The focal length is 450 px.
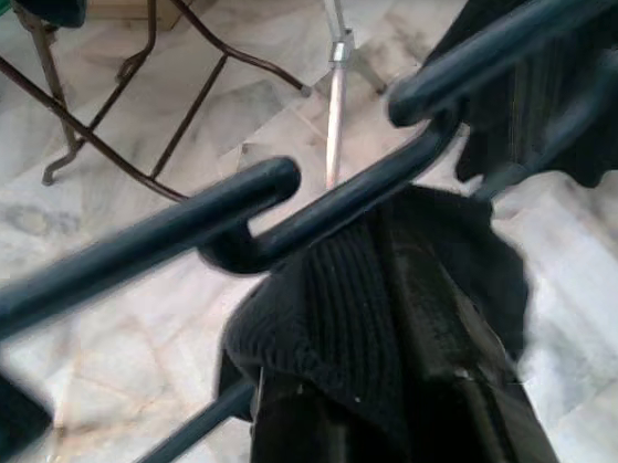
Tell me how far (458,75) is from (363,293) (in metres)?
0.039

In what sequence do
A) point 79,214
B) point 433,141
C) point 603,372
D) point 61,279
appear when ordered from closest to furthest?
point 61,279, point 433,141, point 603,372, point 79,214

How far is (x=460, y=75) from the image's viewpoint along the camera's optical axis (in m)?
0.073

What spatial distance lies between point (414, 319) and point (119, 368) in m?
0.904

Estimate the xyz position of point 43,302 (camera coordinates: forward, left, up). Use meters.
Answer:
(0.060, 0.036, -0.010)

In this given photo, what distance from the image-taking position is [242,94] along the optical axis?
1136 mm

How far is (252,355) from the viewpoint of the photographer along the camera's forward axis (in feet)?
0.221

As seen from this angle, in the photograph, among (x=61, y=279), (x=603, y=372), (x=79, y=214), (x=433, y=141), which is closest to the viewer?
(x=61, y=279)

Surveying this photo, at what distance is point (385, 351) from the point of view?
0.060 m

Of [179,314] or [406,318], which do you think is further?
[179,314]

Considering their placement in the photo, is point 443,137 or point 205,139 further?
point 205,139

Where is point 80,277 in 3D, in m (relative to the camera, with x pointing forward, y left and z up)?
(0.060, 0.031, -0.006)

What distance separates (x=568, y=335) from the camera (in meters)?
0.750

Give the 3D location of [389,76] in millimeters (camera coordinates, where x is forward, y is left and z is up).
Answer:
(1075, -197, 378)

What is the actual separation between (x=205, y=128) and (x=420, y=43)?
0.583 meters

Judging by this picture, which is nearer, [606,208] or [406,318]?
[406,318]

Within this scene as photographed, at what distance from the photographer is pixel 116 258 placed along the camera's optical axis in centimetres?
6.1

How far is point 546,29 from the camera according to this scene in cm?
7.8

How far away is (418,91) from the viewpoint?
0.071 metres

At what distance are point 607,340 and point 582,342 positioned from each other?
0.123 feet

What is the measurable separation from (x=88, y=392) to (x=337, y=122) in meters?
0.688

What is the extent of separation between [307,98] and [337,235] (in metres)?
1.062

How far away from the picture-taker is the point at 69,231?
40.92 inches
